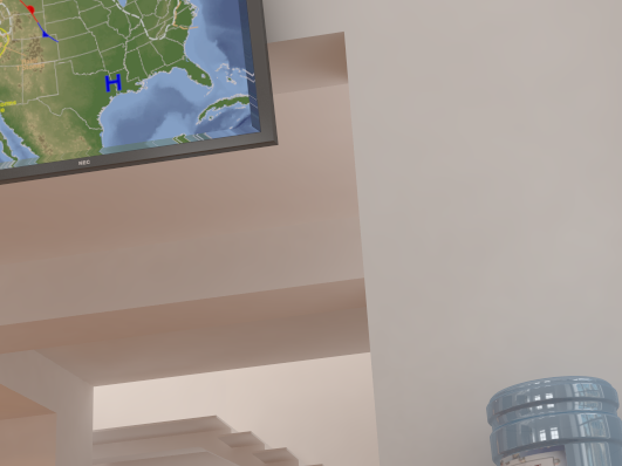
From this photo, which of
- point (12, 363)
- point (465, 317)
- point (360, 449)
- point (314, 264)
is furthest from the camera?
point (360, 449)

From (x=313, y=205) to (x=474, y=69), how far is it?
252cm

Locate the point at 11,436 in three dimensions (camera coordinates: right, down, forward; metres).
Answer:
(-2.36, 1.62, 8.41)

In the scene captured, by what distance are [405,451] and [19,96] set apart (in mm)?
1890

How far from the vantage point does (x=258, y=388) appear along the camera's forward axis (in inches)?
400

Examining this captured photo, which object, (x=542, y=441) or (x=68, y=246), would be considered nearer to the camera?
(x=542, y=441)

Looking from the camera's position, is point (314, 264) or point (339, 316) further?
point (339, 316)

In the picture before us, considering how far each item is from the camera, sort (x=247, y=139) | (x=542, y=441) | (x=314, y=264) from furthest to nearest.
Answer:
(x=314, y=264)
(x=247, y=139)
(x=542, y=441)

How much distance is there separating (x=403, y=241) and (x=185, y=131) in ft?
2.88

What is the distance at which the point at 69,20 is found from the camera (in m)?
3.87

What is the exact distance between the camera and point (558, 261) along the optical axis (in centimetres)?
333

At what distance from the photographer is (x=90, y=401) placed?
9.09m

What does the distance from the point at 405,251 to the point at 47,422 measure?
18.6 feet

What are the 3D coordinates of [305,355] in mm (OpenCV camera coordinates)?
(-47, 1031, 8744)

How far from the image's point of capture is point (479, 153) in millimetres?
3543

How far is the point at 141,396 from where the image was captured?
10384 mm

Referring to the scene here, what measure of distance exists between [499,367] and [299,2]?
5.22ft

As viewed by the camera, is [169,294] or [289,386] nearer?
[169,294]

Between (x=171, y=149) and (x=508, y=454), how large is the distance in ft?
5.44

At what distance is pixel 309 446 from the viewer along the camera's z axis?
982cm

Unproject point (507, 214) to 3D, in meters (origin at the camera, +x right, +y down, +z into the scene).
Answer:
(0.66, -0.06, 3.43)

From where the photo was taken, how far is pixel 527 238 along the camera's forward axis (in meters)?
3.38

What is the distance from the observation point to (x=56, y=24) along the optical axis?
3877 millimetres
